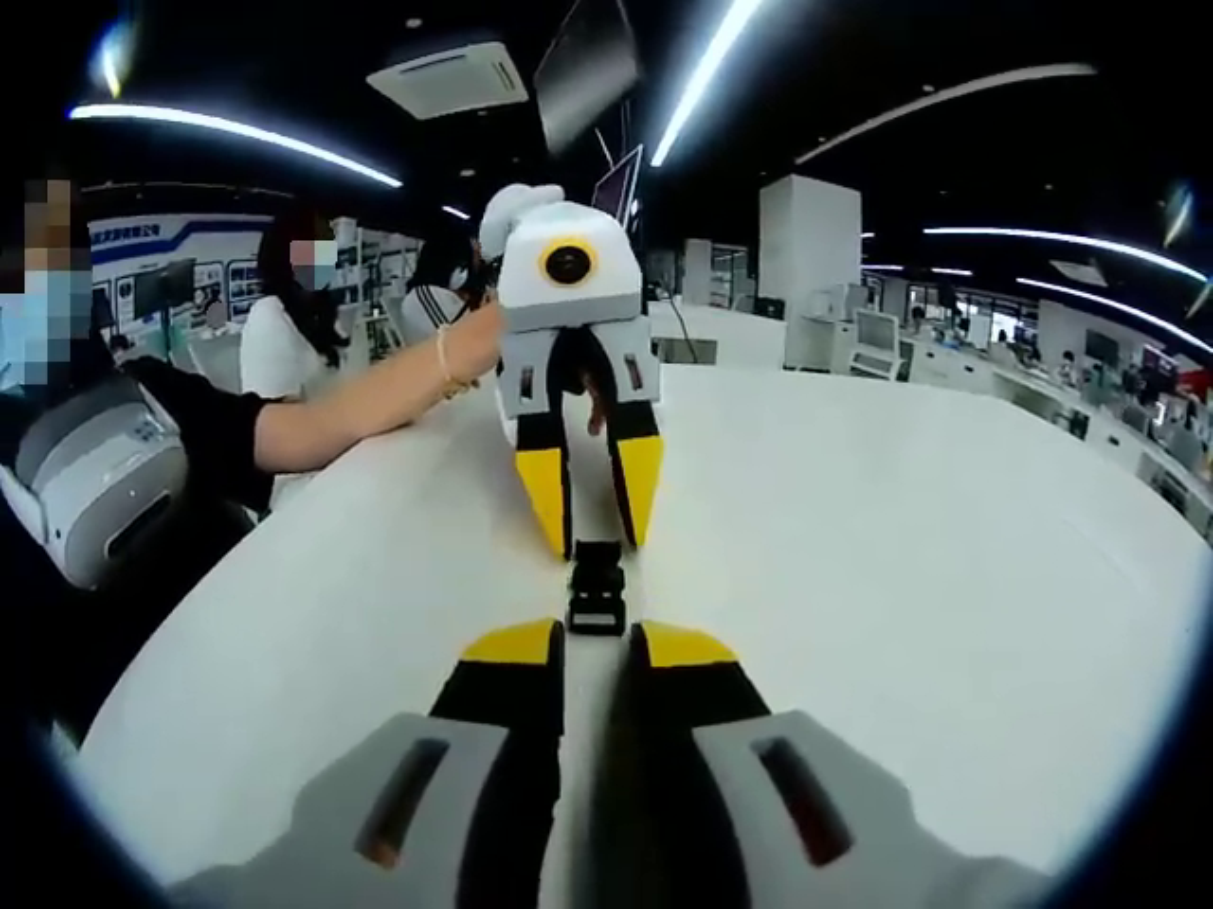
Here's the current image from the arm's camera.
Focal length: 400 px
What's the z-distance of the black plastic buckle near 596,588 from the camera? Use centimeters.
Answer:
Approximately 15.5 centimeters
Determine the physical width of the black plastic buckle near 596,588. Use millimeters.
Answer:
Approximately 21 millimeters
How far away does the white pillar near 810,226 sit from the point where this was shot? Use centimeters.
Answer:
Approximately 392.8 centimeters
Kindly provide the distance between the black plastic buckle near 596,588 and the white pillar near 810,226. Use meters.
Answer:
Approximately 5.399 meters
